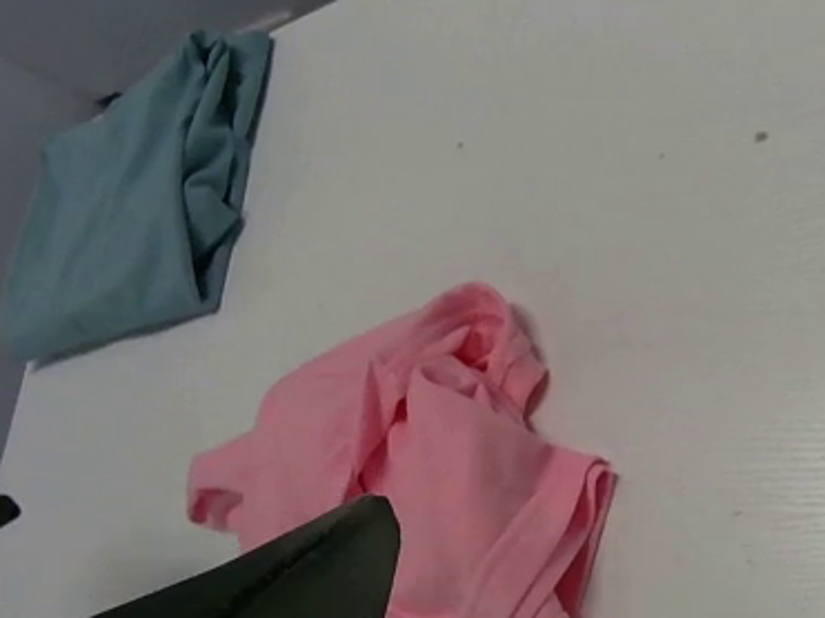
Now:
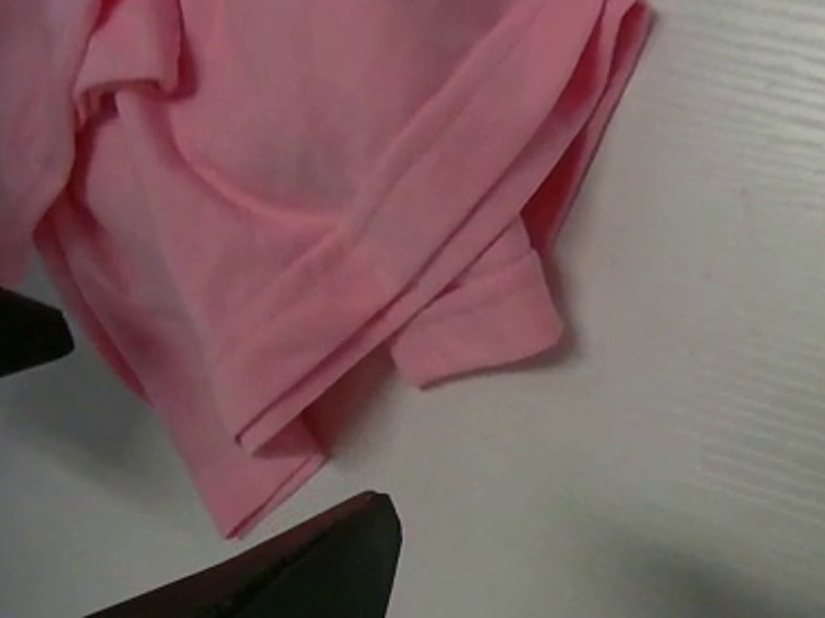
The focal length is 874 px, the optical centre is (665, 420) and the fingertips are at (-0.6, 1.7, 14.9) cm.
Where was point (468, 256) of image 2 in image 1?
out of view
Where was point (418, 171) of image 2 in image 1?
[495, 578]
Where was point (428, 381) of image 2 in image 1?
out of view
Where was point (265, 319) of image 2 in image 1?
out of view
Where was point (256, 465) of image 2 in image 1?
out of view
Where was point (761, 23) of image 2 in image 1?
[670, 469]
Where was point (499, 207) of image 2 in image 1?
[540, 589]
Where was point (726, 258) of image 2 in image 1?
[673, 596]
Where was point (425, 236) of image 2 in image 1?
[502, 614]
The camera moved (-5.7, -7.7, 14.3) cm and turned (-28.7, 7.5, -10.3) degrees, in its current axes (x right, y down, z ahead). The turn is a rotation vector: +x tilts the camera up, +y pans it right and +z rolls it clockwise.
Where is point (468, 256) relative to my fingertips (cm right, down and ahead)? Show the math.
In image 1: out of view, so can't triangulate
Depth by eye ≈ 21.5 cm
Right of the camera = (x − centre x) × depth ÷ focal length = (468 − 665) × 21.5 ÷ 874 = -4.8 cm
Down from the camera = (y − centre y) × depth ÷ focal length = (256 − 420) × 21.5 ÷ 874 = -4.0 cm
From the fingertips = (right, down, depth) − fingertips = (-4.8, -4.0, 21.5) − (-0.6, 1.7, 14.9) = (-4.2, -5.7, 6.6) cm
Would the fingertips close on that exact spot? no
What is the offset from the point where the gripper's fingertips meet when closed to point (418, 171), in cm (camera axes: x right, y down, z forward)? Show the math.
In image 1: (495, 578)
Lens distortion: small
Without the rotation = (495, 578) rotated by (28.7, -7.5, 10.3) degrees = (374, 79)
Disparity in y = 79 − 171 = -92 px
Pixels from centre = 79 − 420 = -341 px
Depth = (focal length × move down − pixels from centre × move ahead) ÷ disparity = (874 × (-7.7) − (-341) × 14.3) ÷ (-92) = (-6729.8 − (-4876.3)) ÷ (-92) = -1853.5 ÷ (-92) = 20.1 cm
Right of the camera = (x − centre x) × depth ÷ focal length = (418 − 665) × 20.1 ÷ 874 = -5.7 cm
Down from the camera = (y − centre y) × depth ÷ focal length = (171 − 420) × 20.1 ÷ 874 = -5.7 cm
From the fingertips = (right, down, depth) − fingertips = (-5.7, -5.7, 20.1) − (-0.6, 1.7, 14.9) = (-5.1, -7.4, 5.2) cm
Would the fingertips close on that exact spot? no
